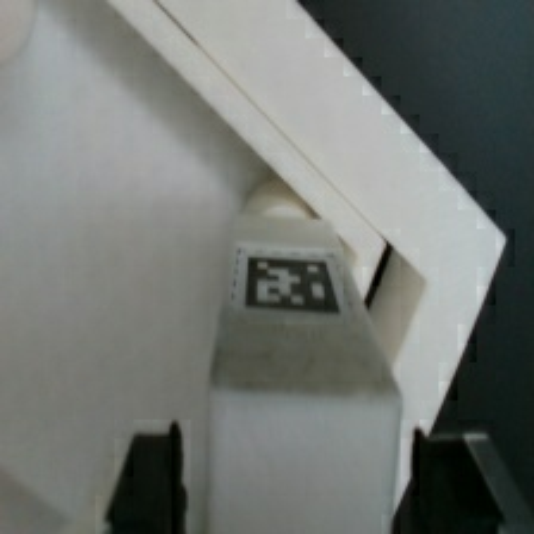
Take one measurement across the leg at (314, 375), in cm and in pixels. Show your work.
Physical size ≈ 2.9 cm
Edges: (210, 373), (392, 378)
Size in the image = √((392 - 210)² + (378 - 373)²) = 182 px
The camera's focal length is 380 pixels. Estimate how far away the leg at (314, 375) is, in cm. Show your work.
Depth = focal length × physical size / size in the image = 380 × 2.9 / 182 = 6.1 cm
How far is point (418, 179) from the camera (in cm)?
11.8
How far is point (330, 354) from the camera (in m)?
0.066
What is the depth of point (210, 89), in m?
0.111
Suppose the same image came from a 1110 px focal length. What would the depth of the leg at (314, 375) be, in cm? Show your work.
Depth = focal length × physical size / size in the image = 1110 × 2.9 / 182 = 17.7 cm
